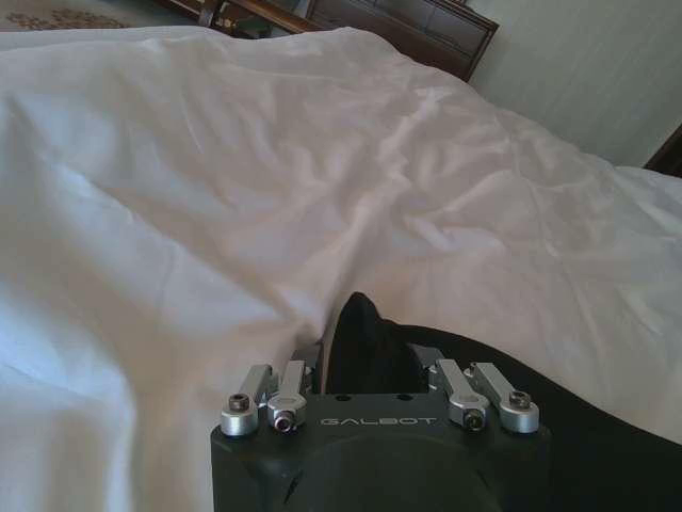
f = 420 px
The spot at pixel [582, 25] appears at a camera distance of 282.1cm.
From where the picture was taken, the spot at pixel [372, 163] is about 44.3cm away.
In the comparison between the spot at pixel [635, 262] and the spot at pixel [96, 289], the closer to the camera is the spot at pixel [96, 289].
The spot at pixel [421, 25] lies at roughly 259.8cm from the camera.
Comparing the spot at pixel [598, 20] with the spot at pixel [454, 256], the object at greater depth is the spot at pixel [598, 20].
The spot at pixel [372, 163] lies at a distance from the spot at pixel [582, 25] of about 322.7cm.
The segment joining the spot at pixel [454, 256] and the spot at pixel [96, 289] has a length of 24.9cm.
